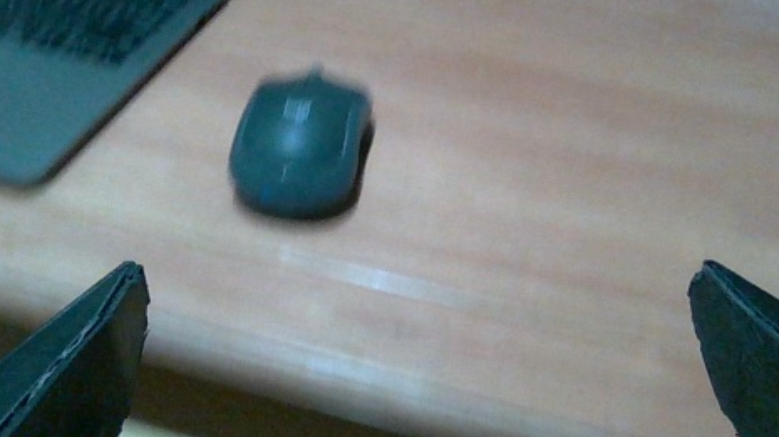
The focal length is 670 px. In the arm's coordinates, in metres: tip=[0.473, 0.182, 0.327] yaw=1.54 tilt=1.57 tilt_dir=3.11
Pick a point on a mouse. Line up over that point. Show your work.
Mouse: at (304, 149)
Going straight down, the gripper lands: below the picture
Gap right in the picture ≈ -0.029 m
Gap up in the picture ≈ 0.173 m
Picture right, in the arm's axes = (cos(yaw), sin(yaw)) = (cos(1.54), sin(1.54)) = (0.031, 1.000)
Picture up, in the arm's axes = (-sin(yaw), cos(yaw)) = (-1.000, 0.031)
Move = gap right · picture right + gap up · picture up = -0.029 · (0.031, 1.000) + 0.173 · (-1.000, 0.031) = (-0.174, -0.024) m
New position = tip + move = (0.473, 0.182) + (-0.174, -0.024) = (0.299, 0.158) m
Distance to move = √((-0.174)² + (-0.024)²) = 0.176 m
Already lined up (within 0.02 m)? 0.176 ≥ 0.02, so no
